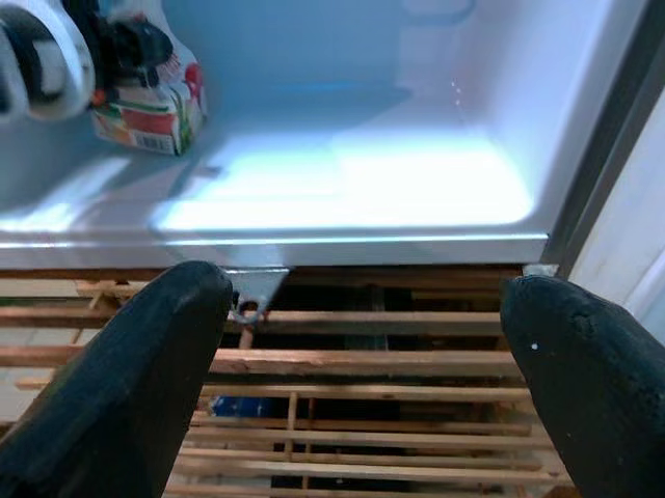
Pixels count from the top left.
What's the z-distance of the carton at x=151, y=109 from the camera?
a: 11.0 centimeters
b: 47.4 centimeters
c: 29.1 centimeters
d: 17.9 centimeters
c
How far from the camera would you say point x=64, y=273 is?
a: 56.1 centimeters
b: 27.2 centimeters
b
which one is more distant point x=624, y=88 or point x=34, y=251
a: point x=624, y=88
b: point x=34, y=251
b
Does point x=148, y=420 or point x=601, y=180 sit farther from the camera?
a: point x=601, y=180
b: point x=148, y=420
a
Find which of point x=570, y=455 and point x=269, y=224 lies farther from the camera.
a: point x=269, y=224
b: point x=570, y=455
a
